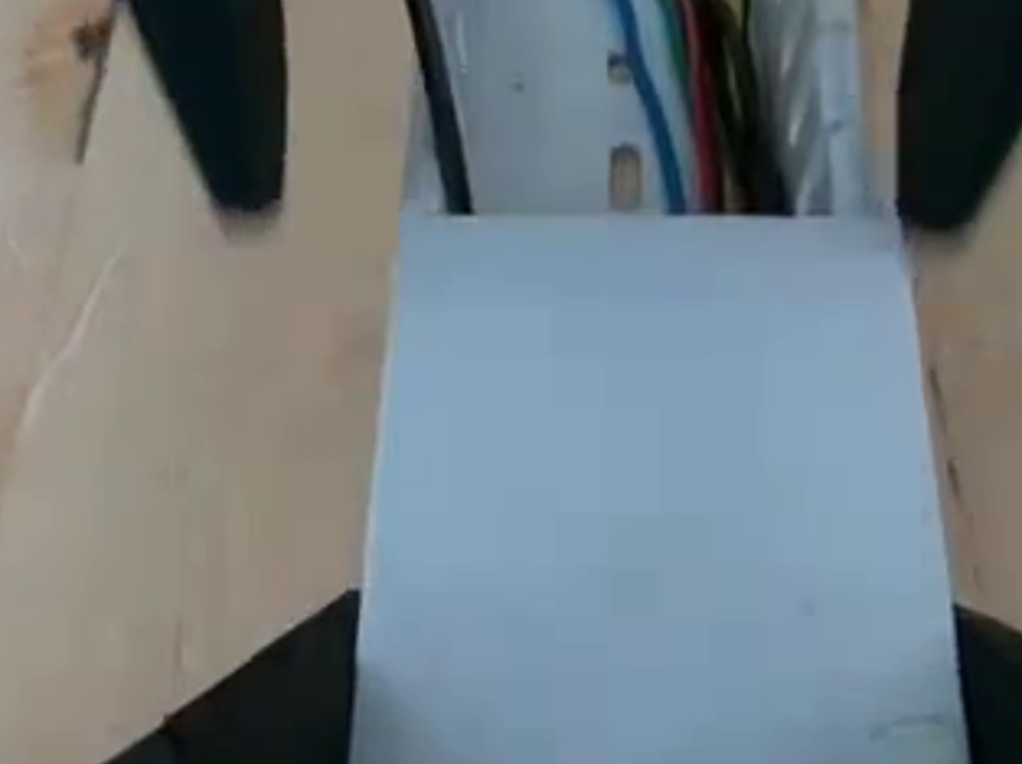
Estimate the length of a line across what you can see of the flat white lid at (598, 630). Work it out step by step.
Physical size ≈ 4.7 cm
Edge pixels: (360, 630), (951, 630)
Size in pixels = 951 - 360 = 591 px
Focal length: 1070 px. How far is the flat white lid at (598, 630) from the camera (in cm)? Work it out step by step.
Depth = focal length × physical size / size in pixels = 1070 × 4.7 / 591 = 8.5 cm
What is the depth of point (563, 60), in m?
0.13
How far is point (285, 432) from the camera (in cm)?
15.1
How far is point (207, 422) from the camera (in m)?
0.15
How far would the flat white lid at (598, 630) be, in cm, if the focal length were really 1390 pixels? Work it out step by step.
Depth = focal length × physical size / size in pixels = 1390 × 4.7 / 591 = 11.1 cm
